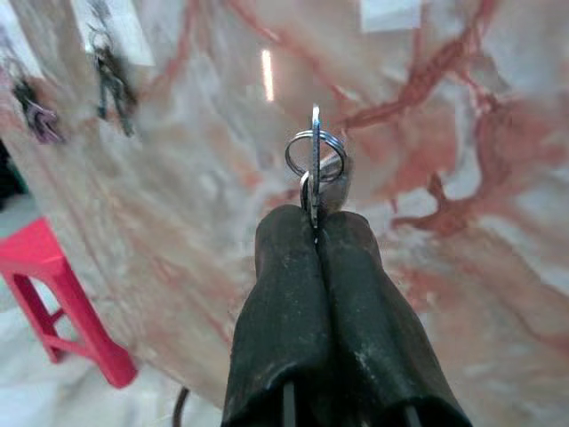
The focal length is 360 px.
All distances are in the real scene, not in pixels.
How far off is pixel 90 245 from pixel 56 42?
0.350 metres

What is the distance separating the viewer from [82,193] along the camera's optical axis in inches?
21.19

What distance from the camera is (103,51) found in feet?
1.099

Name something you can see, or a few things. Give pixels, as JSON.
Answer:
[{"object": "keys", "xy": [317, 161]}]

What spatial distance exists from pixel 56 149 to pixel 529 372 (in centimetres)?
60.9

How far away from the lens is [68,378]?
3.407ft

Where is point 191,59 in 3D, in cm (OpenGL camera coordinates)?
(-8.2, 12.9, -29.9)

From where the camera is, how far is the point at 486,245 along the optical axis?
239 millimetres

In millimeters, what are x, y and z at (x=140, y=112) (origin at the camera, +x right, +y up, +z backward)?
(-154, 104, -369)

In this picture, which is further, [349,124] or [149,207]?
[149,207]

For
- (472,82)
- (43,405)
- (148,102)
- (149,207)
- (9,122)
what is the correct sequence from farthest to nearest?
1. (43,405)
2. (9,122)
3. (149,207)
4. (148,102)
5. (472,82)

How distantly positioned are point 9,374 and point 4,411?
0.433 ft

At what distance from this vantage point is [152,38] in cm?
31.2

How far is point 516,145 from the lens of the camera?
0.202 metres

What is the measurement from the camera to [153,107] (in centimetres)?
35.4

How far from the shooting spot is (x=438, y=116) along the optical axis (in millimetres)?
216

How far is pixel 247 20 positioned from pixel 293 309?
0.249m

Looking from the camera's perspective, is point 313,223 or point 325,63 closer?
point 313,223
